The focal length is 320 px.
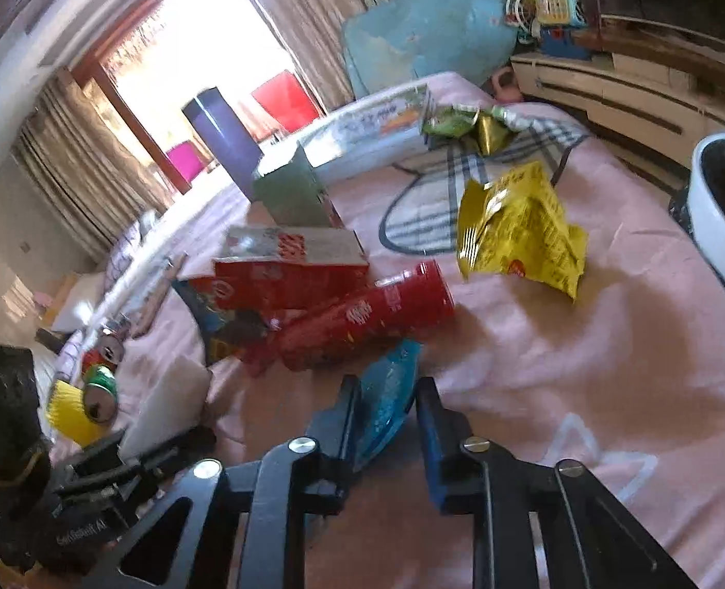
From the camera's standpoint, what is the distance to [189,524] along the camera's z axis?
4.8 centimetres

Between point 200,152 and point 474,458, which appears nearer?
point 474,458

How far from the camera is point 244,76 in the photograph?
2.382 m

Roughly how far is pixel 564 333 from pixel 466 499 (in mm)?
80

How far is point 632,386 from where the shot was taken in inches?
3.10

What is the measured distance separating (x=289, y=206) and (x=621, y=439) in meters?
0.213

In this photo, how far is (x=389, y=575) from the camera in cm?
8.1

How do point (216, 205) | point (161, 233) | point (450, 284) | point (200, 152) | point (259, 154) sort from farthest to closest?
point (200, 152), point (161, 233), point (216, 205), point (259, 154), point (450, 284)

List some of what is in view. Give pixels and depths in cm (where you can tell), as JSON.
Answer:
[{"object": "yellow brush", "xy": [69, 414]}, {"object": "red tube", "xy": [368, 321], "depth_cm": 14.1}, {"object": "red carton", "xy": [291, 269], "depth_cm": 15.9}, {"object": "green box", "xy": [291, 192], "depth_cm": 19.5}, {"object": "yellow wrapper", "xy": [523, 238], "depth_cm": 12.3}]

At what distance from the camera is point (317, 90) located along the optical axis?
1796 millimetres

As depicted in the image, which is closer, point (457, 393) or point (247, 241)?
point (457, 393)

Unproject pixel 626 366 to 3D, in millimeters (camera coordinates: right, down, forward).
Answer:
(95, 26, 84)

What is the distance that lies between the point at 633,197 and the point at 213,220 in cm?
56.3

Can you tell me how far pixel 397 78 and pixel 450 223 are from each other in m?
1.489

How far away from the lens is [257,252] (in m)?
0.159

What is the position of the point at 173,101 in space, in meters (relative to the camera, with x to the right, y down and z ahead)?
(-1.916, -1.922, 2.330)

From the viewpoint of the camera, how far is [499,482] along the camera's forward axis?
0.195 feet

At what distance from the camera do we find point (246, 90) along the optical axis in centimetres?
251.4
